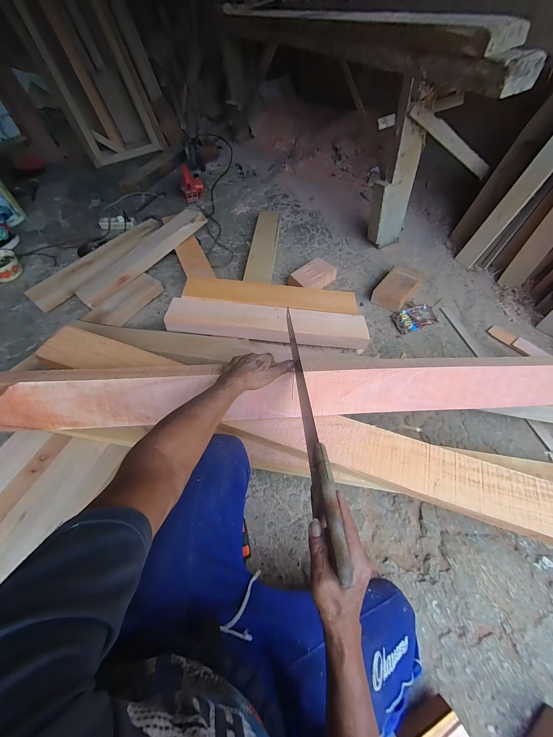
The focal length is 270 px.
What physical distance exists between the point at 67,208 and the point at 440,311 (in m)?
2.33

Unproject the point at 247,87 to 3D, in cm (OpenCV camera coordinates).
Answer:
(-20.5, -196.0, 187.1)

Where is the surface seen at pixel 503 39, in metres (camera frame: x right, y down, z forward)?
(0.561, -0.812, 0.662)

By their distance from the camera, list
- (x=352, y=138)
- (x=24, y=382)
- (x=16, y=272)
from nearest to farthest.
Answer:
(x=24, y=382) < (x=16, y=272) < (x=352, y=138)

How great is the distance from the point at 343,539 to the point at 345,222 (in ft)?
4.98

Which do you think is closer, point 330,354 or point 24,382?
point 24,382

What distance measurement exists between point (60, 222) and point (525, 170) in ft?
7.77

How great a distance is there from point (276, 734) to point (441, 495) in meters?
0.47

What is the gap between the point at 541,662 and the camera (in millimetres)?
546

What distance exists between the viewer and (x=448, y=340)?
39.02 inches

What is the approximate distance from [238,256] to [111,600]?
1.42m

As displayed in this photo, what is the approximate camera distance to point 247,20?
1589 mm

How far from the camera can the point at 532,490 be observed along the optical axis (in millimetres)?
579

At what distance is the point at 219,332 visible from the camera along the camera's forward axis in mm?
997

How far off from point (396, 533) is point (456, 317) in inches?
32.31

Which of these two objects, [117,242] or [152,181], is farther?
[152,181]

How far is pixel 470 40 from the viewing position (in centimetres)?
68.3

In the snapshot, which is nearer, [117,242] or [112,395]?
[112,395]

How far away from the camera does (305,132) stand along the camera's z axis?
6.445 feet

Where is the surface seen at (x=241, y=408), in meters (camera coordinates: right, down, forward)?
(-0.078, 0.091, 0.602)

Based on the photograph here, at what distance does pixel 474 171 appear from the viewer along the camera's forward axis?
1139 mm

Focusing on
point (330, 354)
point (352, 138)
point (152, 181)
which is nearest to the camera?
point (330, 354)

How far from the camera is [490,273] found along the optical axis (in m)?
1.13
